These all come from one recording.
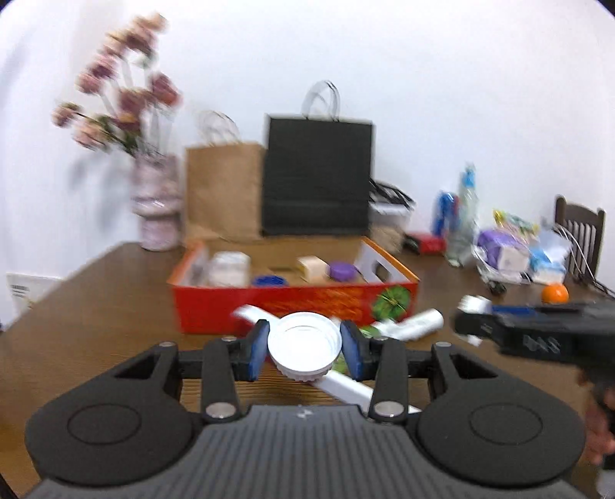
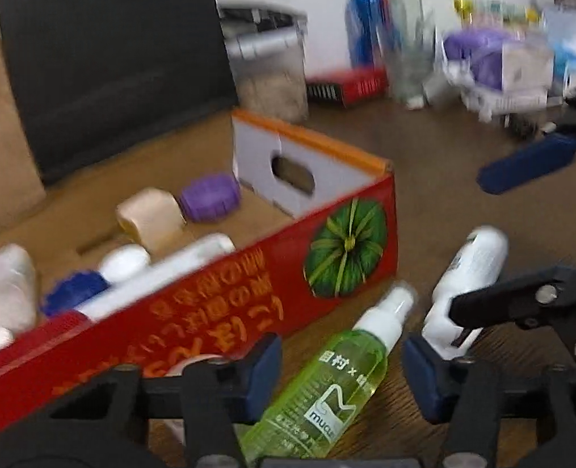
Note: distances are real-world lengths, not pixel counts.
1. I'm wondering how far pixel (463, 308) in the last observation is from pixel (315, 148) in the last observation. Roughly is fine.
171mm
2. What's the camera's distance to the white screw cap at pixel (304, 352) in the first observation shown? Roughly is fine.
131mm
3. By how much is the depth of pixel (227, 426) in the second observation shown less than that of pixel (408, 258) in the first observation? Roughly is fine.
606mm
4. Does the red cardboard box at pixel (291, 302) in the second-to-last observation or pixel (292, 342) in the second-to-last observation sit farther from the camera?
The red cardboard box at pixel (291, 302) in the second-to-last observation
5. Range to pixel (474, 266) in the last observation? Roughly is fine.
211mm
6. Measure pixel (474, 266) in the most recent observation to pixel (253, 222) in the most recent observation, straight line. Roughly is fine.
193mm
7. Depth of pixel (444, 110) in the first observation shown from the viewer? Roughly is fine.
695mm
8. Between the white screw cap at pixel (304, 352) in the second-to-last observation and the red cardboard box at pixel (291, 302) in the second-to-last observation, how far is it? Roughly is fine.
219mm
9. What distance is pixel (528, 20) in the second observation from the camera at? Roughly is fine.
652mm
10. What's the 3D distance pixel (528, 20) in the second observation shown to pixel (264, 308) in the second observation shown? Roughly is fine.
787mm
